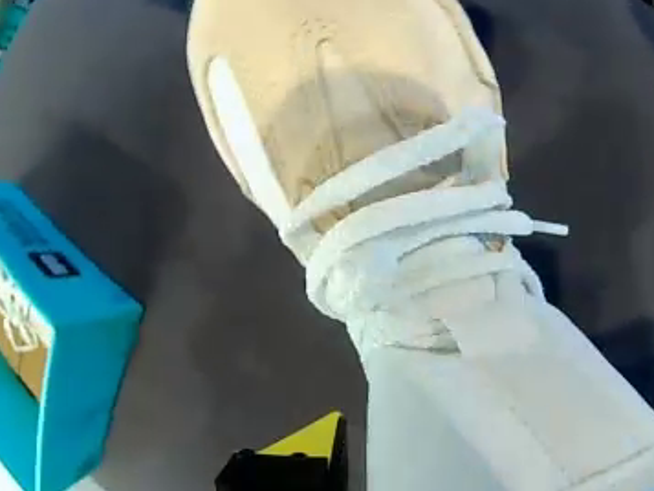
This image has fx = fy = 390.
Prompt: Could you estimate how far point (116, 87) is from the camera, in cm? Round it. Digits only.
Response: 44

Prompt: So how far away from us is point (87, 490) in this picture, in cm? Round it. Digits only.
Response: 148

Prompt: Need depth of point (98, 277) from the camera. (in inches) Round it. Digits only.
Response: 16

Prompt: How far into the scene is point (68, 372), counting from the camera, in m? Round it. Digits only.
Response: 0.31

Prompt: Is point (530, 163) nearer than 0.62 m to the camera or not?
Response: yes

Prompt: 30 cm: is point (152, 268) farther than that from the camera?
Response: yes

